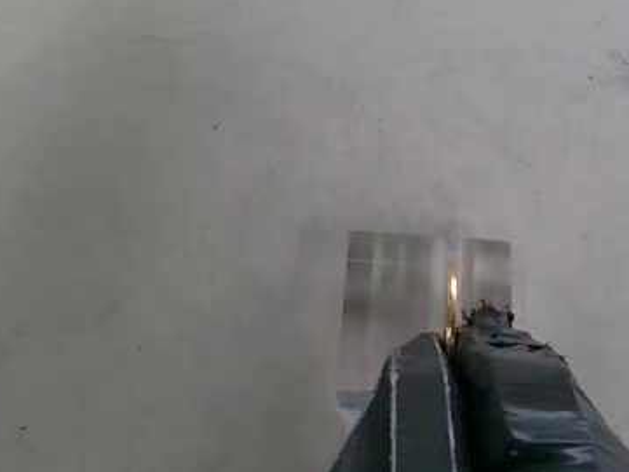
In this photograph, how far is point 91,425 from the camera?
0.376 feet

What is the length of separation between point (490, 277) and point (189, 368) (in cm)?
5.7

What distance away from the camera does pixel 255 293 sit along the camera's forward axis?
0.413 feet

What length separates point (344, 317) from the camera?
12.3cm

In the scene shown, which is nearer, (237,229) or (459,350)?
(459,350)

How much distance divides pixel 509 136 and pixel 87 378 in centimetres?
9.3

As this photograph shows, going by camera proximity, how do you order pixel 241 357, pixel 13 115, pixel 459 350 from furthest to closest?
pixel 13 115, pixel 241 357, pixel 459 350

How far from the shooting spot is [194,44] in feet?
0.511

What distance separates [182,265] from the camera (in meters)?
0.129

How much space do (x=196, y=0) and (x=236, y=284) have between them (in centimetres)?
7.1

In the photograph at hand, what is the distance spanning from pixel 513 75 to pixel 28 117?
0.332ft

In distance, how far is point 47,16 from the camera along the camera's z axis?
16.0 centimetres

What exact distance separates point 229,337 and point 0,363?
1.53 inches

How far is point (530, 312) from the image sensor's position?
12.2 centimetres

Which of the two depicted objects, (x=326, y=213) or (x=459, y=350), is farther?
(x=326, y=213)

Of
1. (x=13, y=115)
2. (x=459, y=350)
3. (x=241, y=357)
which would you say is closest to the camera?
(x=459, y=350)

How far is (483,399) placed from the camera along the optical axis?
0.232 ft

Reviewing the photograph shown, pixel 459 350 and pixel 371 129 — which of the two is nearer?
pixel 459 350

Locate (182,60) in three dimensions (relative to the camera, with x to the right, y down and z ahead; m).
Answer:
(-0.028, -0.037, 0.154)

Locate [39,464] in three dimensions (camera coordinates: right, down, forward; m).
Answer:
(-0.044, 0.037, 0.112)

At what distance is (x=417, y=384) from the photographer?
7.5cm

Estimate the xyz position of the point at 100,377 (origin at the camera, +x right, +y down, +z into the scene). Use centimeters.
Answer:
(-3.6, 2.4, 11.9)

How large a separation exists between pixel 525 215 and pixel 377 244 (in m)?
0.030
